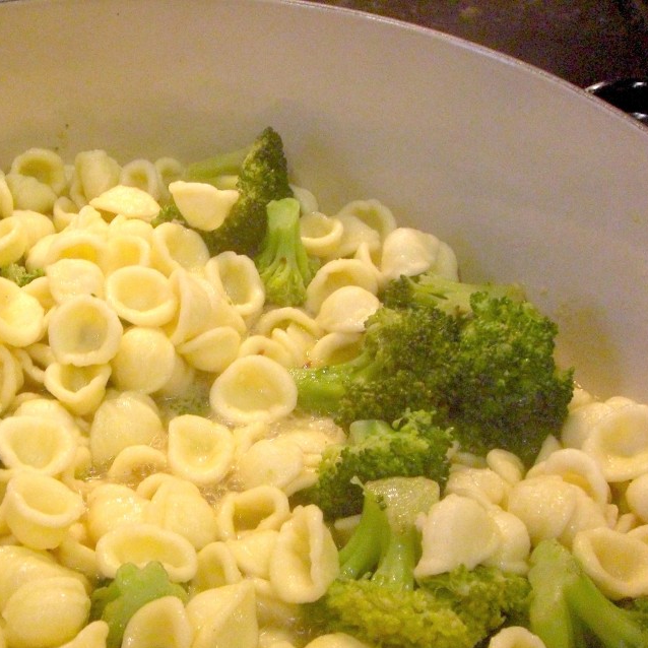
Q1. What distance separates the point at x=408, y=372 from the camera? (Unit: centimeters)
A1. 35.8

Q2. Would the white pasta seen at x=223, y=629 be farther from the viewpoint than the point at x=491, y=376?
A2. no

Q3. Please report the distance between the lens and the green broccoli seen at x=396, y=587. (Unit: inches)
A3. 12.2

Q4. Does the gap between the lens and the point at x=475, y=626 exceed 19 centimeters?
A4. yes

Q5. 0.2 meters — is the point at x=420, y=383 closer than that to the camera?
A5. no

